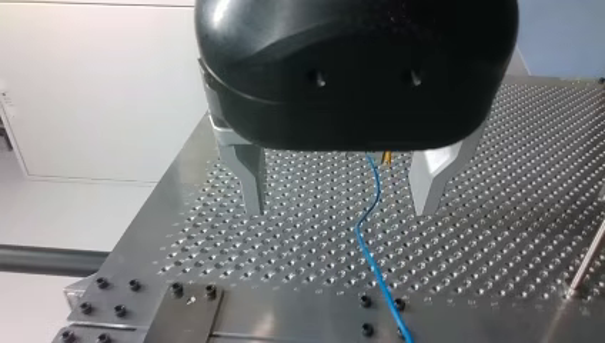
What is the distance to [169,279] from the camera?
0.41 meters

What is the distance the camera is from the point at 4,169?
185.7cm

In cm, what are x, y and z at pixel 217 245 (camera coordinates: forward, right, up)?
(45.7, -9.5, -6.3)

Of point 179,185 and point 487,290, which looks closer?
point 487,290

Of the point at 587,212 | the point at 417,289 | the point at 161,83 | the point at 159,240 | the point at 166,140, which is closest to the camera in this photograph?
the point at 417,289

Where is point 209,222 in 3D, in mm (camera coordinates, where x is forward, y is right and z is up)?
(486, -110, -42)

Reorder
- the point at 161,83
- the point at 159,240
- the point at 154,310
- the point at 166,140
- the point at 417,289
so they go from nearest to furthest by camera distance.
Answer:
the point at 154,310 < the point at 417,289 < the point at 159,240 < the point at 161,83 < the point at 166,140

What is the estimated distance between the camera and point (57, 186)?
175.8 centimetres

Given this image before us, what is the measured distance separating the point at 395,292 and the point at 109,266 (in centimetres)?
27.6

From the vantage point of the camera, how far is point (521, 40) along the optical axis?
115.6 centimetres

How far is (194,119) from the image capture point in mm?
1578

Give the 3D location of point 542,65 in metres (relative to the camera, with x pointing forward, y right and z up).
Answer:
(1.065, 0.576, 0.294)

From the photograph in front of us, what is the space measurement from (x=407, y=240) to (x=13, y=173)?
6.291 feet

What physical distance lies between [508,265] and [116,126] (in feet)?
4.97

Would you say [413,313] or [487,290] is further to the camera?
[487,290]

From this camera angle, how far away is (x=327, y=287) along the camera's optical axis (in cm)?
40.7

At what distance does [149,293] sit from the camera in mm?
396

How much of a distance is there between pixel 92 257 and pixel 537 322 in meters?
0.45

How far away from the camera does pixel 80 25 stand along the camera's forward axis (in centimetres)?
141.0

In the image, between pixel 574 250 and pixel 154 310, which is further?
pixel 574 250

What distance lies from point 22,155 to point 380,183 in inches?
66.42

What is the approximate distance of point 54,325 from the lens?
3.980 feet

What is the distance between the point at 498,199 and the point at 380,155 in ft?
0.55
